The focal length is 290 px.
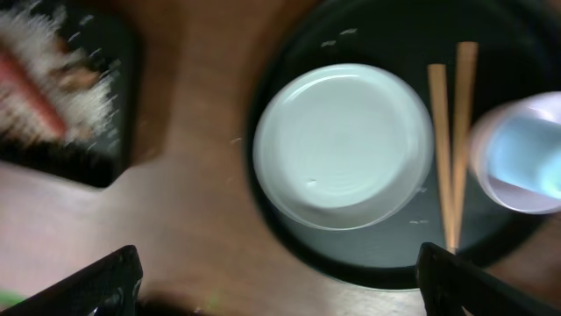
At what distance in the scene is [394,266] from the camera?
14.63 inches

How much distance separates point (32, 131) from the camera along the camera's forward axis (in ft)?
1.092

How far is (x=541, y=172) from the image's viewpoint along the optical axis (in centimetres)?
24.3

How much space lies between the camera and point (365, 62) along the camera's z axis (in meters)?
0.303

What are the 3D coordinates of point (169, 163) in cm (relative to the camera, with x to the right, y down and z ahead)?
(-13.8, 0.6, 35.0)

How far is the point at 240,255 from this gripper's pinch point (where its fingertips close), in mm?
307

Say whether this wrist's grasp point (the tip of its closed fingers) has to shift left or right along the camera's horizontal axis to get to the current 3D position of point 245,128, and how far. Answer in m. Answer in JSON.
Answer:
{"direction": "left", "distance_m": 0.038}

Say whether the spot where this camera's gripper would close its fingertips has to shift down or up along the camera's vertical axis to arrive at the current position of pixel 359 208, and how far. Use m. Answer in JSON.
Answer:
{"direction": "down", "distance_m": 0.026}

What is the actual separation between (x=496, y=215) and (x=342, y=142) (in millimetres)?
214

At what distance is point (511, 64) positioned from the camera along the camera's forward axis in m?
0.297

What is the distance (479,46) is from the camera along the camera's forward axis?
293mm

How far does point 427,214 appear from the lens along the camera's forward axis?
349 mm

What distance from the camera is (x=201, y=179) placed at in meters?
0.354

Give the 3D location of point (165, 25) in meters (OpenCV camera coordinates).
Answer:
(-0.126, -0.143, 0.305)

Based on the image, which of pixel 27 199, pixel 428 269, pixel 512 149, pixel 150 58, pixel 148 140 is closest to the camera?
pixel 428 269

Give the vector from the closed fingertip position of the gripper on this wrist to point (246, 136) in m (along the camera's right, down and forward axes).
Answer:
(-0.037, -0.058, 0.218)

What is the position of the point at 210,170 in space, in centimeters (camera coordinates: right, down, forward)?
(-8.7, 1.4, 35.0)

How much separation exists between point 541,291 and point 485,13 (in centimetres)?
36.1

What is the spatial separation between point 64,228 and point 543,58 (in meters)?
0.607

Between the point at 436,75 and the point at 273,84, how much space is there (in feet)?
0.575

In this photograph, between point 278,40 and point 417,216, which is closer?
point 278,40

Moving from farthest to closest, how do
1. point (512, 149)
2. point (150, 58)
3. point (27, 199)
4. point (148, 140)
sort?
point (27, 199) → point (148, 140) → point (150, 58) → point (512, 149)

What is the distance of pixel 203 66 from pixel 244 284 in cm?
29.1

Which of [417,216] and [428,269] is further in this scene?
[417,216]

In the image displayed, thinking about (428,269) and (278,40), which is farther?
(278,40)

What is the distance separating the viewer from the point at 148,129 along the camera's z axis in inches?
13.32

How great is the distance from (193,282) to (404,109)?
354mm
